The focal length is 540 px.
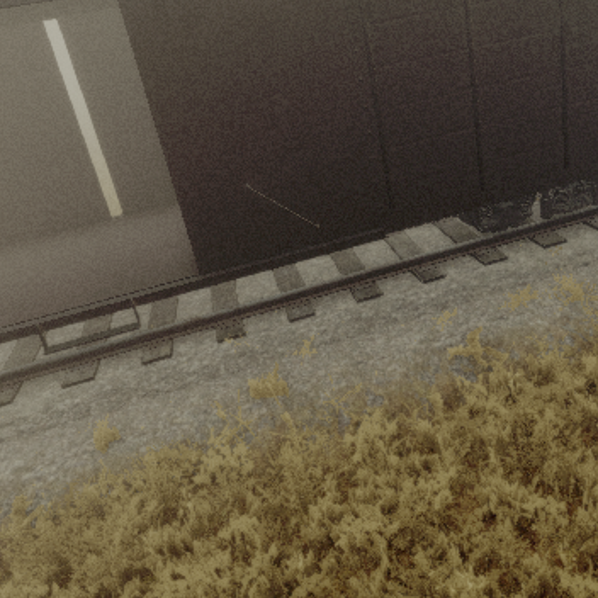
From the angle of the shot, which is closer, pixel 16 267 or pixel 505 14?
pixel 505 14

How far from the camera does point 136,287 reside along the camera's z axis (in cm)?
709

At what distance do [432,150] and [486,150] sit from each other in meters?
0.80

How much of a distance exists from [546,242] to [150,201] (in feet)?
22.3

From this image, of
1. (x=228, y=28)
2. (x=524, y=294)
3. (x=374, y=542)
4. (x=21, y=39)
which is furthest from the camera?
(x=21, y=39)

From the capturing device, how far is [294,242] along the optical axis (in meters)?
7.03

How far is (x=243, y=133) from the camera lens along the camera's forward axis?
6272mm

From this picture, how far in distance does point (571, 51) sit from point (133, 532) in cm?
756

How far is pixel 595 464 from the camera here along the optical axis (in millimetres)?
5409

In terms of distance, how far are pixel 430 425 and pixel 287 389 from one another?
1695 millimetres

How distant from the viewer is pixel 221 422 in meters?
6.84

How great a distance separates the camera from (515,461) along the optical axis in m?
5.79

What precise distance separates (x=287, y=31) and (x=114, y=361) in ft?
16.8

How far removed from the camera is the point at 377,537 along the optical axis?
5109 millimetres

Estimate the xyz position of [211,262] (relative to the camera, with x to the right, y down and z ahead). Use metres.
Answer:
(-1.08, -0.50, 6.95)

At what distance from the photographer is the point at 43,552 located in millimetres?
5999

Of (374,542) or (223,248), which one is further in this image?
(223,248)

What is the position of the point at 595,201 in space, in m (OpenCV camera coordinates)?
(4.83, -1.59, 8.32)

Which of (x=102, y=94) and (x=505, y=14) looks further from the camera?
(x=102, y=94)

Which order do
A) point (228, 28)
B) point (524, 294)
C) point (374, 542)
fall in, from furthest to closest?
point (524, 294) → point (228, 28) → point (374, 542)

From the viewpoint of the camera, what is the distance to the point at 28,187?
30.8 feet

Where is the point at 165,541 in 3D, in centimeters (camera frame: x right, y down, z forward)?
(-125, 227, 586)
